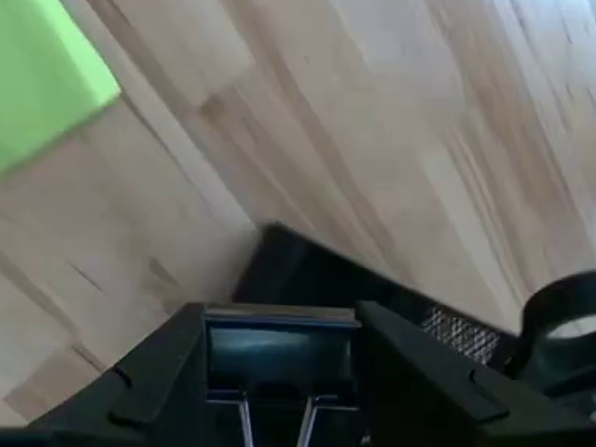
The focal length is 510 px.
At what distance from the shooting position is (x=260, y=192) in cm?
23.2

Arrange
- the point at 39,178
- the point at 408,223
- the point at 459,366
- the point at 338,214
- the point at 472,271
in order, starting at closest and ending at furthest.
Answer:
the point at 459,366, the point at 39,178, the point at 338,214, the point at 408,223, the point at 472,271

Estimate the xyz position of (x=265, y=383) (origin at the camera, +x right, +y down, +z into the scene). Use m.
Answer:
(-0.006, 0.031, 0.097)

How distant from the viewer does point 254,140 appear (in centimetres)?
22.7

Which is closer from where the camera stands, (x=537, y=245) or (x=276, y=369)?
(x=276, y=369)

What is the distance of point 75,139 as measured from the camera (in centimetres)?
19.2

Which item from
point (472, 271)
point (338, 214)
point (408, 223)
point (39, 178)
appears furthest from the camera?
point (472, 271)

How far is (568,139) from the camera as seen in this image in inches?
12.46

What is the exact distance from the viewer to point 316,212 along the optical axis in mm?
247

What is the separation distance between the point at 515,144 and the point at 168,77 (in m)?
0.197

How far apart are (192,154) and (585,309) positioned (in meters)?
0.150

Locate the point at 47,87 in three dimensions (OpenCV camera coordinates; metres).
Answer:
(-0.095, -0.052, 0.183)

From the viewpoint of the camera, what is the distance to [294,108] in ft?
0.763

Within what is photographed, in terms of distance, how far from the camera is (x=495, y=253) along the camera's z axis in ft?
1.009

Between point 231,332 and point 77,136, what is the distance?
0.135 m

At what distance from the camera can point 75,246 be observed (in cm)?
19.9

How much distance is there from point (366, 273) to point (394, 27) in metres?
0.118

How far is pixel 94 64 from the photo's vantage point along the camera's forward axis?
7.40 inches

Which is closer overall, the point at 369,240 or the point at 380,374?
the point at 380,374

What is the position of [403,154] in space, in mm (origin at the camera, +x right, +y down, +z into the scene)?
(52, -34, 265)

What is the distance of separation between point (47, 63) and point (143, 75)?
0.120 ft

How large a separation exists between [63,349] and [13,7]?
0.136 m
